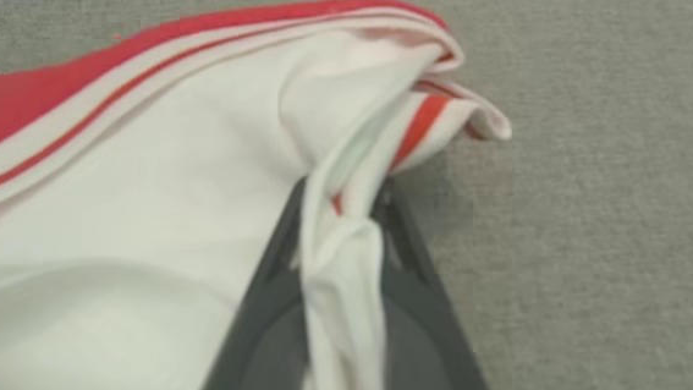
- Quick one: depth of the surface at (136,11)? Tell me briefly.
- Estimated at 7.4 inches.
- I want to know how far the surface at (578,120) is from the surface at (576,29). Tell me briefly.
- Close to 1.6 inches.
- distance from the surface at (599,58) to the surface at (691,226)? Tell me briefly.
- 2.5 inches
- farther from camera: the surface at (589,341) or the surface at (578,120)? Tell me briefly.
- Farther: the surface at (578,120)
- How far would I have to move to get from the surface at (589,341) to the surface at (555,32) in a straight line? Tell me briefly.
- Close to 4.2 inches.
